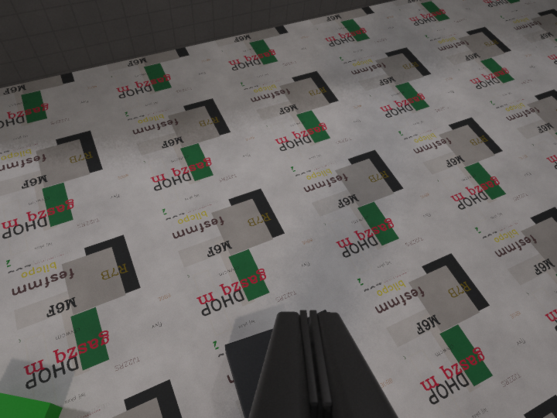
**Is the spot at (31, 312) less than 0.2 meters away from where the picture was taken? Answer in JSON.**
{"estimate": false}

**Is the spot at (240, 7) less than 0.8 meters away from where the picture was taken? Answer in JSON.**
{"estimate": true}

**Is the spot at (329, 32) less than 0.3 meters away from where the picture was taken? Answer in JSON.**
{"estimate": false}

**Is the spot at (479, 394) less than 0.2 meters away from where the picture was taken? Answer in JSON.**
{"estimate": false}

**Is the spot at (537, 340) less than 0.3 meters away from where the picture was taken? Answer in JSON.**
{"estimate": false}

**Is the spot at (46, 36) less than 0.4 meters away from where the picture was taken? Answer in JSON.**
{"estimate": false}

